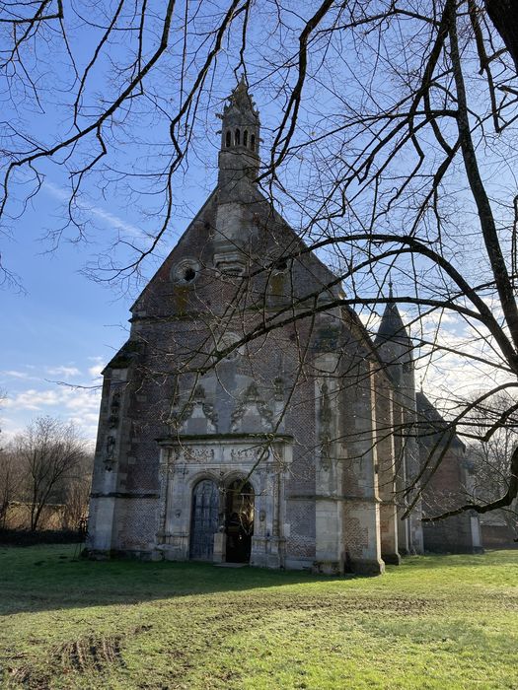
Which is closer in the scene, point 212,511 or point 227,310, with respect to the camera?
point 227,310

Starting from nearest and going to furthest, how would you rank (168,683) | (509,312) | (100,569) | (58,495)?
(509,312) → (168,683) → (100,569) → (58,495)

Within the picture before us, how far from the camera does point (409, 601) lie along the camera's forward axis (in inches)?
485

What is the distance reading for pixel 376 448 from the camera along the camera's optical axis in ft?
70.6

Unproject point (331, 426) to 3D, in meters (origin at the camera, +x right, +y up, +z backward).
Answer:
(2.32, -2.63, -18.14)

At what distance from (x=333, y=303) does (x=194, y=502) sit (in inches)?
656

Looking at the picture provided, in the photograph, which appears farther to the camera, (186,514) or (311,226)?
(186,514)

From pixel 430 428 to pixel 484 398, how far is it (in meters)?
0.65

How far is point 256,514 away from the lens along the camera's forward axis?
18.7 meters

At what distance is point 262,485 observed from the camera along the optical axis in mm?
18969

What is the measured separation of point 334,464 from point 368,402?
253 cm

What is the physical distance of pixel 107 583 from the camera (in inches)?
557

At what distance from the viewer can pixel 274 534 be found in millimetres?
18141

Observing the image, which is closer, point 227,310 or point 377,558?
point 227,310

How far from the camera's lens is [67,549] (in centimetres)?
2495

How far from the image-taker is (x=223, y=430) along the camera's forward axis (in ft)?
65.4

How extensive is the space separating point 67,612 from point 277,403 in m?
10.6

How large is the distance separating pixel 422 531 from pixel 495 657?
2394 cm

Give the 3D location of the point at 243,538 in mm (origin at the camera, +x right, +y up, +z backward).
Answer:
(-567, -6959, -20188)

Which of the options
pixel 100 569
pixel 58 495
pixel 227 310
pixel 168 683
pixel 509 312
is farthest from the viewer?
pixel 58 495

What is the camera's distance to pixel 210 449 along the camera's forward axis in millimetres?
19812

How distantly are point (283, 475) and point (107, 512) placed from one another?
623 cm

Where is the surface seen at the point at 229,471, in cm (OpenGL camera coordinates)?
(-102, -437, -1938)
